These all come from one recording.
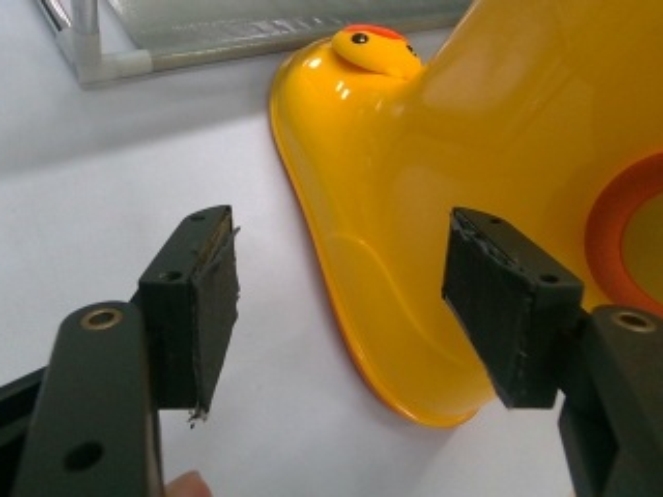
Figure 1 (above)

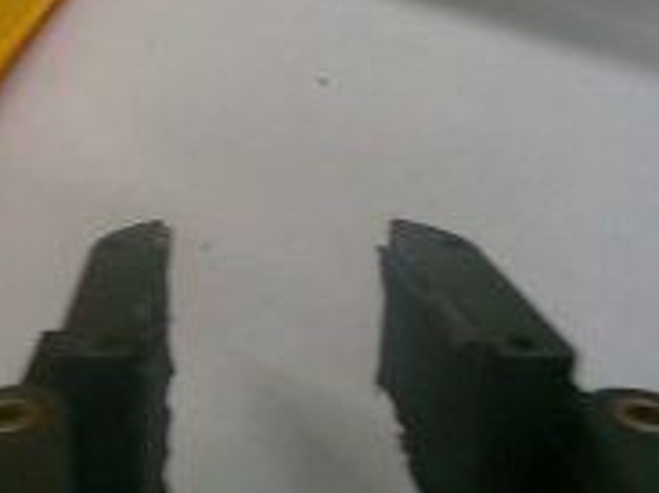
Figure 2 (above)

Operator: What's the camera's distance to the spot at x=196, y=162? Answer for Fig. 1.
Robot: 20.7cm
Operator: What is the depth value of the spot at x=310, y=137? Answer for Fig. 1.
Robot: 21.2cm
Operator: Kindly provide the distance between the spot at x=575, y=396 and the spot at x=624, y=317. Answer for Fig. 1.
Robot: 1.5cm
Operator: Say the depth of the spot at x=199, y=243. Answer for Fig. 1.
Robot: 8.9cm
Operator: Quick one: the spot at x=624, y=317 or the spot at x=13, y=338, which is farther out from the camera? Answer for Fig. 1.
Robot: The spot at x=13, y=338
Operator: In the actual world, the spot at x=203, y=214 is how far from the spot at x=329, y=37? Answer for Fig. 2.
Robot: 5.8cm
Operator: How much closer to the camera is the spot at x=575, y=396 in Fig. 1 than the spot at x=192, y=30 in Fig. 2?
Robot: 10.7cm
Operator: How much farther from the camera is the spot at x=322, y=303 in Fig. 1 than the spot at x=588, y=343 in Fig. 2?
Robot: 5.2cm
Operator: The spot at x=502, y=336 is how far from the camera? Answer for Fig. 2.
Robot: 7.5cm
